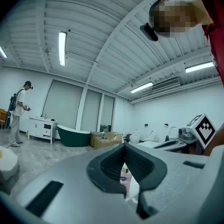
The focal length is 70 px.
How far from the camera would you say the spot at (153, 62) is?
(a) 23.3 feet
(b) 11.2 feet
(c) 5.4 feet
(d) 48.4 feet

(c)

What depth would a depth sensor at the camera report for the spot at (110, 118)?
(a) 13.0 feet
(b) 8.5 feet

(a)

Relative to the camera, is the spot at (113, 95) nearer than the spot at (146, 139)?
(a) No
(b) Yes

(a)

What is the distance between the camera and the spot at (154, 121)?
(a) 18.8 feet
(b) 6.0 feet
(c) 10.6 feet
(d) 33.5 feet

(c)

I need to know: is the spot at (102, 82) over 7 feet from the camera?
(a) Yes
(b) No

(a)

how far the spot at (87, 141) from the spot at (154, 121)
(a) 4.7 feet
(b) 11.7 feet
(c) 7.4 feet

(b)

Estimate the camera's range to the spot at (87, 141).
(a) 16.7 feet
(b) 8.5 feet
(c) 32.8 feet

(b)

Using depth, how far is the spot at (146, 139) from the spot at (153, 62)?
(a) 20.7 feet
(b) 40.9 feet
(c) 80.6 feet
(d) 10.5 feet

(d)

